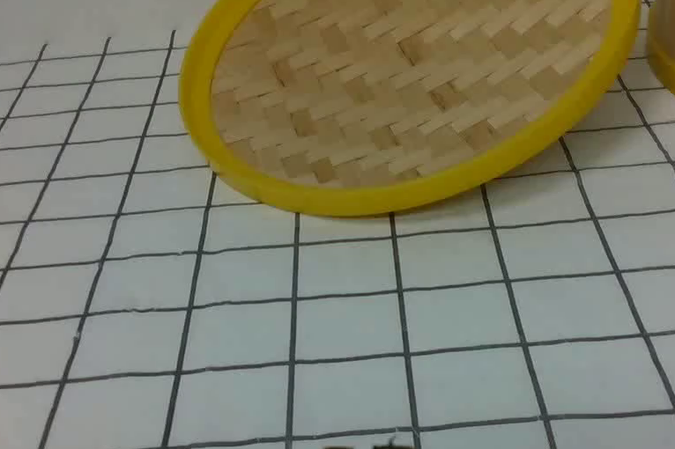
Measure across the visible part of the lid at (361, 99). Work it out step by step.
Real span: about 23.0 cm
Edges: (179, 99), (599, 99)
Span in the image = 599 - 179 = 420 px
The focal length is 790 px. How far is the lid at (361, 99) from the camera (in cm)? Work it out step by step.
Distance from the camera = focal length * real span / span in the image = 790 * 23.0 / 420 = 43.3 cm
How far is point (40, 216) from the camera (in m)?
0.42
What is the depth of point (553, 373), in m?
0.31
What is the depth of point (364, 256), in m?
0.37
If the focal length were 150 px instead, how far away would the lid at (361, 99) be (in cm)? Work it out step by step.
Distance from the camera = focal length * real span / span in the image = 150 * 23.0 / 420 = 8.2 cm
